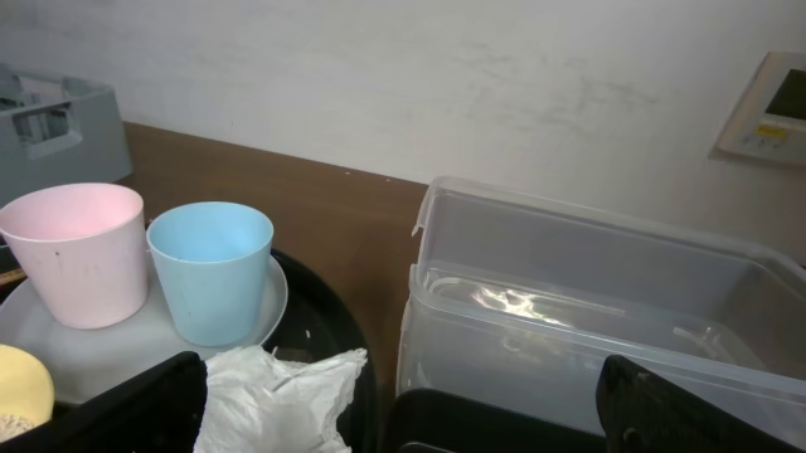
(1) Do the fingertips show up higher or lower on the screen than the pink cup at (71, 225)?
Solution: The fingertips are lower in the picture.
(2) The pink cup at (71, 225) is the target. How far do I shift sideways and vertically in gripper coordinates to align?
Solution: It's 9.2 inches to the left and 1.9 inches down.
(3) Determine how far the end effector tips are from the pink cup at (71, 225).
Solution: 11.9 inches away.
